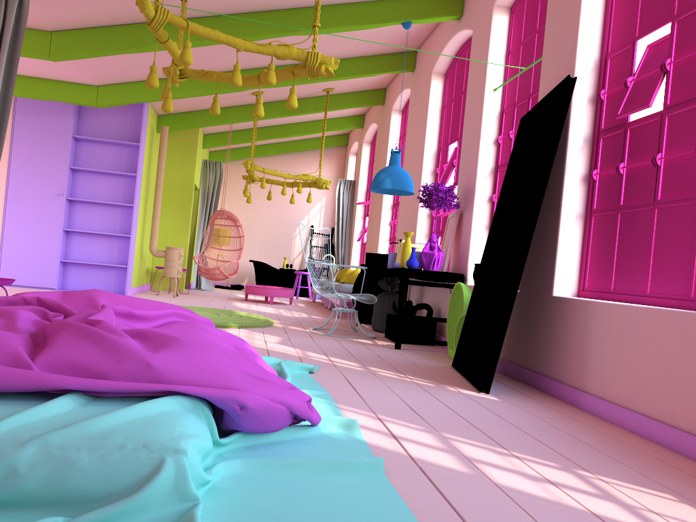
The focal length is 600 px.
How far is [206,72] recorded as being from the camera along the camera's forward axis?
18.6ft

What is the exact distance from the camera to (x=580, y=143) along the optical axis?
14.5ft

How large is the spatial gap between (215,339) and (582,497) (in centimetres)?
169

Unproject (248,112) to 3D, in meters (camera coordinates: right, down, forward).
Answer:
(-1.76, -2.75, 10.67)

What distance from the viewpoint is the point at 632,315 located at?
11.5 feet

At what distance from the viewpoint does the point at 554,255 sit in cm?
443

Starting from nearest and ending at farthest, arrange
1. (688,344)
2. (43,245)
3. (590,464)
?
(590,464) → (688,344) → (43,245)

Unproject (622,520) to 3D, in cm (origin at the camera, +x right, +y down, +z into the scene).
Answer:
(92, 85, 203)

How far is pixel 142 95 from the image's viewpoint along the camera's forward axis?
844cm

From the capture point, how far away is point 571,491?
2.27 meters

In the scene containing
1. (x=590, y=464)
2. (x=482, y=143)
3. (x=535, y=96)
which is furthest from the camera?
(x=482, y=143)

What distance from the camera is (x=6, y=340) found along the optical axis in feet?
6.76

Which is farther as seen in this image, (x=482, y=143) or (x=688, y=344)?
(x=482, y=143)

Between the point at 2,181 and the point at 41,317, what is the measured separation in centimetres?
726

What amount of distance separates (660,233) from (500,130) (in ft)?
9.22

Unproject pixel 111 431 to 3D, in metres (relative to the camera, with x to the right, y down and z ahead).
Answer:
(-0.69, 0.48, 1.76)

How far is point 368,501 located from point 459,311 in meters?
4.07

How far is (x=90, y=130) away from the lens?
9310 mm

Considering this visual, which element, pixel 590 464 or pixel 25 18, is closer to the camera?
pixel 590 464

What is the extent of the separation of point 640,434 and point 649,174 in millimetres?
1614

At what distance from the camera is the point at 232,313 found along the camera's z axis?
7.58 m

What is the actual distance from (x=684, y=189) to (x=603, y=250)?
81 cm

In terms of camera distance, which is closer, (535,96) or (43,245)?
(535,96)
